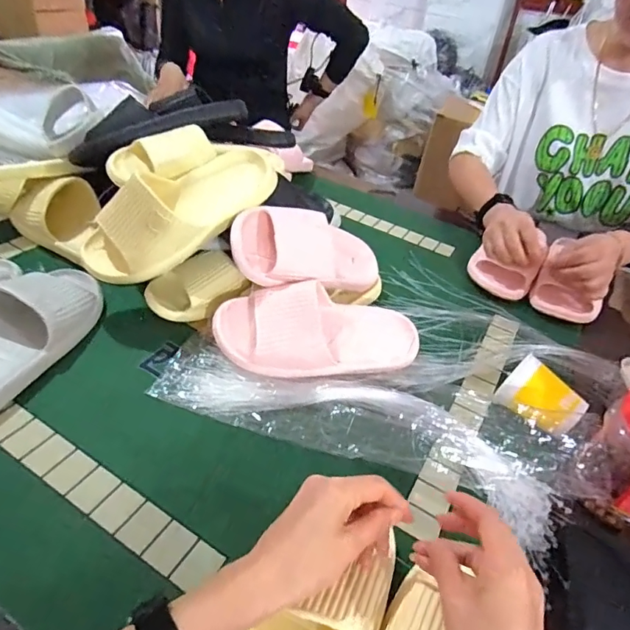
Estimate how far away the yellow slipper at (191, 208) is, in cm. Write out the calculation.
Edge pixels: (94, 277), (262, 151)
Real size across the view: about 25.7 cm
Size in the image = sqrt((262 - 94)^2 + (277 - 151)^2) = 210 px
Focal length: about 470 px
Depth = focal length * real size / size in the image = 470 * 25.7 / 210 = 57.5 cm
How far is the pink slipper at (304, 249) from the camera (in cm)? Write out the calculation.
Edge pixels: (230, 247), (375, 255)
Real size across the view: about 19.0 cm
Size in the image = sqrt((375 - 230)^2 + (255 - 247)^2) = 145 px
Depth = focal length * real size / size in the image = 470 * 19.0 / 145 = 61.6 cm
